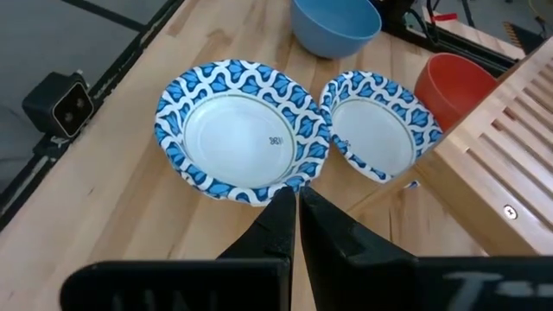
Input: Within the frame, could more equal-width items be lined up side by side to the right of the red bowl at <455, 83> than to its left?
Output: no
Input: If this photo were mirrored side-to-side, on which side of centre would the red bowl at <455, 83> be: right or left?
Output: left
